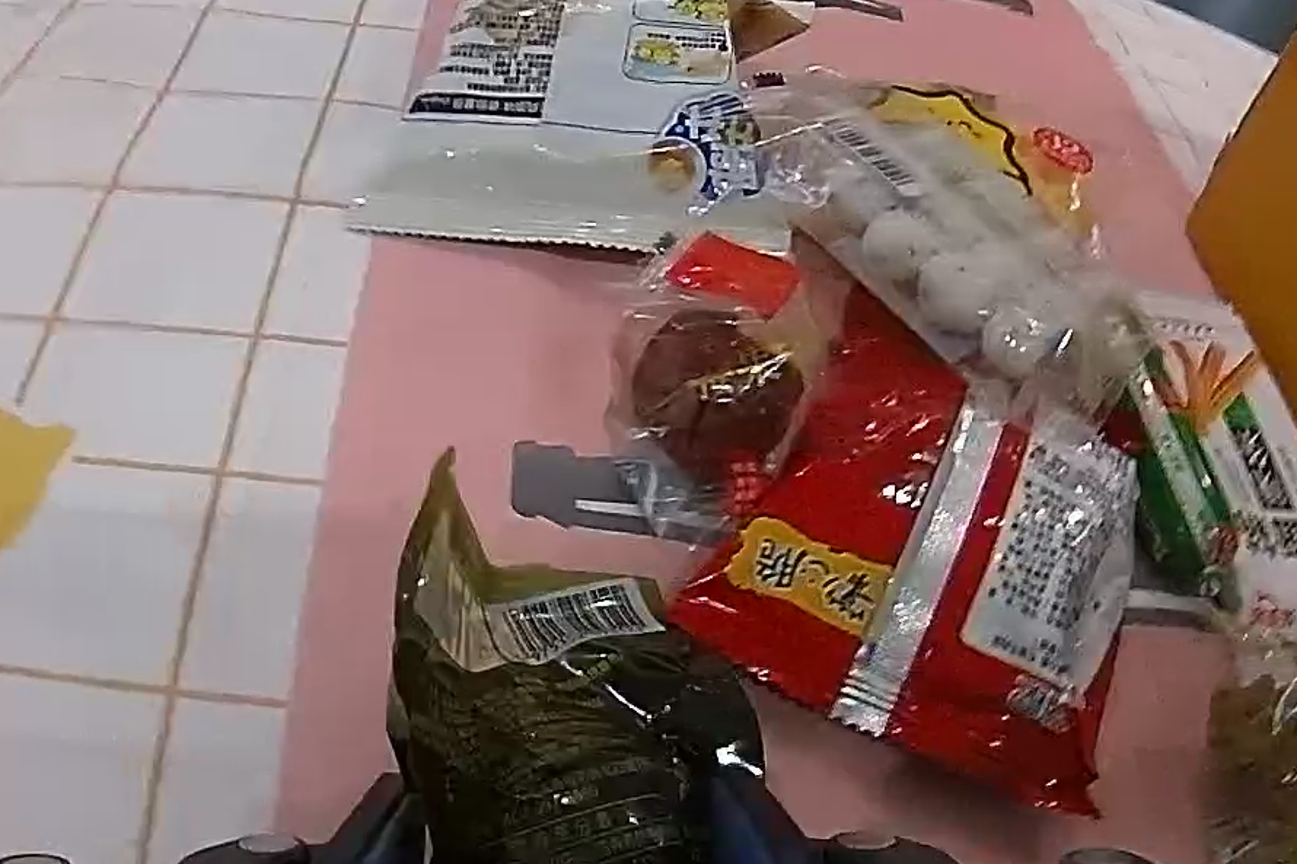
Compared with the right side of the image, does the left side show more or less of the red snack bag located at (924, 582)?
less
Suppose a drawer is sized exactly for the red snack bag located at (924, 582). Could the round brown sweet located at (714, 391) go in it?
yes
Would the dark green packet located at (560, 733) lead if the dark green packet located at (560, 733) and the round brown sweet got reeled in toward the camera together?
yes
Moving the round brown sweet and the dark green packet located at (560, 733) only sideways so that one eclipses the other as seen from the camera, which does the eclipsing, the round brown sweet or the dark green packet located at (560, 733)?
the dark green packet
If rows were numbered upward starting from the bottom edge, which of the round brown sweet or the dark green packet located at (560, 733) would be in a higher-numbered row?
the round brown sweet
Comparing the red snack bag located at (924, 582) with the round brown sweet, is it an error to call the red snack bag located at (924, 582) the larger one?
no
